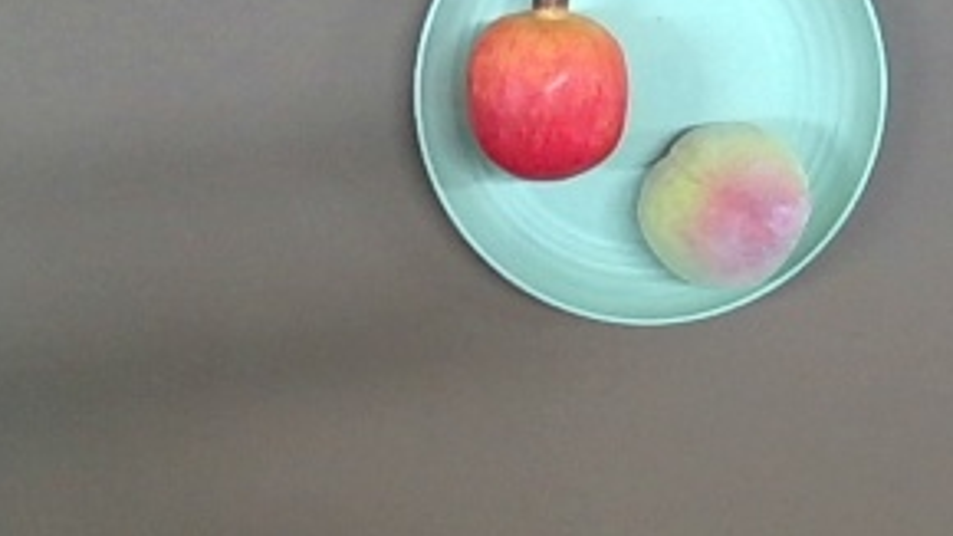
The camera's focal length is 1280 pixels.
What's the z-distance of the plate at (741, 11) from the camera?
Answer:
61.8 centimetres
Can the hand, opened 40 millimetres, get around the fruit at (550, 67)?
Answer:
no
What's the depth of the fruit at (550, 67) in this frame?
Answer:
54.2 centimetres
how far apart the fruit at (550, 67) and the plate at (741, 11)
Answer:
12.1 centimetres
